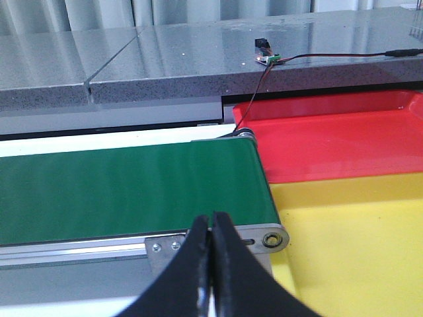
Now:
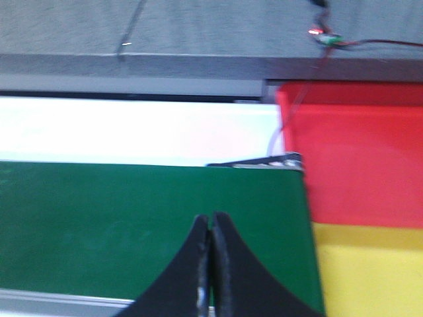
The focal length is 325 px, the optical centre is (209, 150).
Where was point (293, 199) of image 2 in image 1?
[246, 155]
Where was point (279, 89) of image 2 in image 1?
[234, 107]
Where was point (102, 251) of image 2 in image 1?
[54, 208]
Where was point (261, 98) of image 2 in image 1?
[220, 121]
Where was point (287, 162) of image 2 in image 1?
[240, 135]
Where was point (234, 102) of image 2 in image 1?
[196, 125]
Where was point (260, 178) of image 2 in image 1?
[216, 146]
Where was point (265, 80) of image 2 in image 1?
[221, 99]
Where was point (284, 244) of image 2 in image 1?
[239, 184]
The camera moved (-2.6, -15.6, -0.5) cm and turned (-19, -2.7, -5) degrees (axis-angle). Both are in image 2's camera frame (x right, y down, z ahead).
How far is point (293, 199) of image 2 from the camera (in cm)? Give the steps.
Same point in image 1: (246, 155)
Lens distortion: small
With the camera's turn undone = (246, 155) rotated by (19, 2.7, 5) degrees = (268, 48)
Shift in y = 48 - 199 = -151 px
Pixels from centre = 48 - 150 = -102 px
Depth = (focal length · move down - pixels from centre · move ahead) / shift = (325 · (-15.6) - (-102) · (-0.5)) / (-151) = (-5070 - 51) / (-151) = -5121 / (-151) = 33.9 cm
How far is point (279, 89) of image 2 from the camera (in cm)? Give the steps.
Same point in image 1: (234, 107)
Lens distortion: small
With the camera's turn undone = (234, 107) rotated by (19, 2.7, 5) degrees = (262, -9)
Shift in y = -9 - 89 = -98 px
Pixels from centre = -9 - 150 = -159 px
Depth = (focal length · move down - pixels from centre · move ahead) / shift = (325 · (-15.6) - (-159) · (-0.5)) / (-98) = (-5070 - 79.5) / (-98) = -5149.5 / (-98) = 52.5 cm
